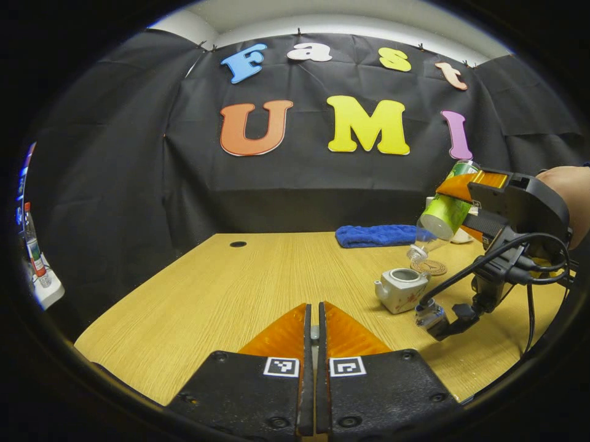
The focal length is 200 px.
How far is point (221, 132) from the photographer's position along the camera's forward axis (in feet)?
2.238

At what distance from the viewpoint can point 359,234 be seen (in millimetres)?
534

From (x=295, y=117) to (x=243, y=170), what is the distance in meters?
0.306

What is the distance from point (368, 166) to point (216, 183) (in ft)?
1.866

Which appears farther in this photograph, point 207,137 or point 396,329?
point 207,137

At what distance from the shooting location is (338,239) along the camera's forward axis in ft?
1.859

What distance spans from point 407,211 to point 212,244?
705 millimetres

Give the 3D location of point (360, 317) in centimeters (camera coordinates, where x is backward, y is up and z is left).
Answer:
(-22.6, -14.8, -8.6)

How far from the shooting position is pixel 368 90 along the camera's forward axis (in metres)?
0.607

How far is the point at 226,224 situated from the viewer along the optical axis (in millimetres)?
734

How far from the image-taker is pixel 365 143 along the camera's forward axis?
2.105 feet

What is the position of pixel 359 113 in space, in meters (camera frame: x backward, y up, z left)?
(-0.626, 0.479, -0.238)

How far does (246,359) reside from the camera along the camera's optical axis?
0.218 ft

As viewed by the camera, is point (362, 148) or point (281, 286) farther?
point (362, 148)

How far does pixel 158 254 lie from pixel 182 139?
543mm

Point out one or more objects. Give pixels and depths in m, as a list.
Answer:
- teapot (401, 290): 0.207 m
- table (215, 288): 0.308 m

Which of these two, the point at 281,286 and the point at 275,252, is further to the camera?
the point at 275,252

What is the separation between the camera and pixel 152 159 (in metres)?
0.612
